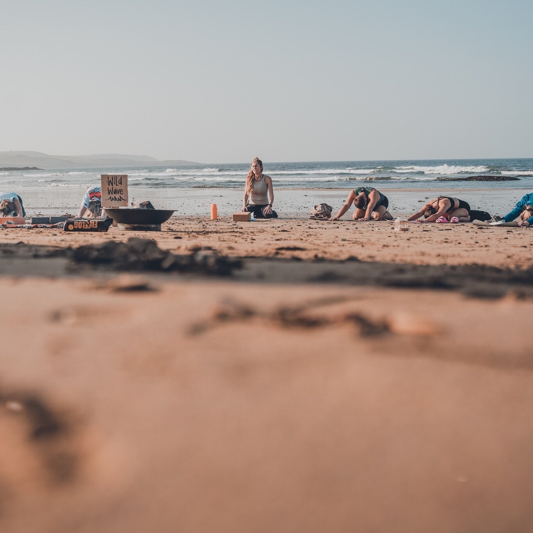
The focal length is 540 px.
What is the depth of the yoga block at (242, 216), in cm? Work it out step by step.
Edge pixels: (232, 216), (251, 216)
Physical size ~ 33.9 cm
Size in the image = 251 - 232 = 19 px
Depth = focal length * physical size / size in the image = 540 * 33.9 / 19 = 963.5 cm
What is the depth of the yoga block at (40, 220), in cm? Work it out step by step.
Edge pixels: (31, 220), (49, 219)
Physical size ~ 29.0 cm
Size in the image = sqrt((49 - 31)**2 + (220 - 219)**2) = 18 px
Depth = focal length * physical size / size in the image = 540 * 29.0 / 18 = 870.0 cm
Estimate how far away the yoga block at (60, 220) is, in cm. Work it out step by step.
Edge pixels: (49, 218), (69, 217)
Physical size ~ 30.3 cm
Size in the image = sqrt((69 - 49)**2 + (218 - 217)**2) = 20 px
Depth = focal length * physical size / size in the image = 540 * 30.3 / 20 = 818.1 cm
